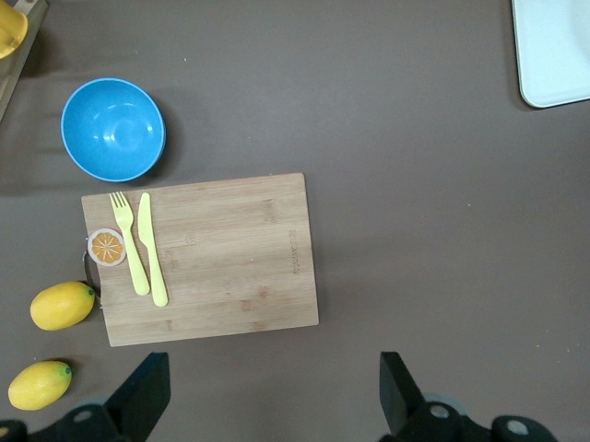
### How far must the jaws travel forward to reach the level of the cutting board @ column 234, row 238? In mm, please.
375 mm

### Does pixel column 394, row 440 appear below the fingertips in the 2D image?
yes

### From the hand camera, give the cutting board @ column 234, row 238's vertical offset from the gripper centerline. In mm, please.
up: 8 mm

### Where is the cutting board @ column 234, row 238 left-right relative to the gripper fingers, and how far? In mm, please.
left: 85 mm

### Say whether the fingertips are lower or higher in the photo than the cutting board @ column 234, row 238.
lower

